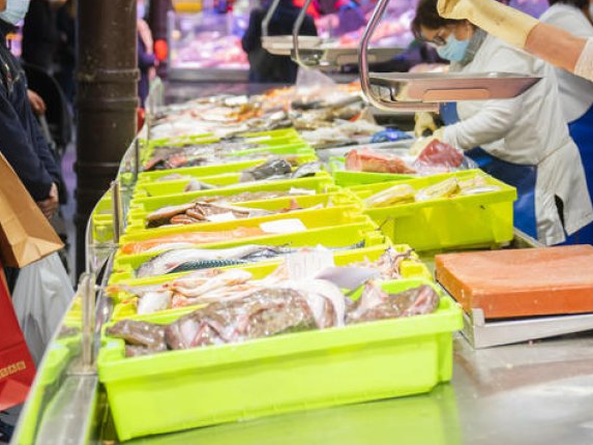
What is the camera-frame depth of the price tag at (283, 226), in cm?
256.4
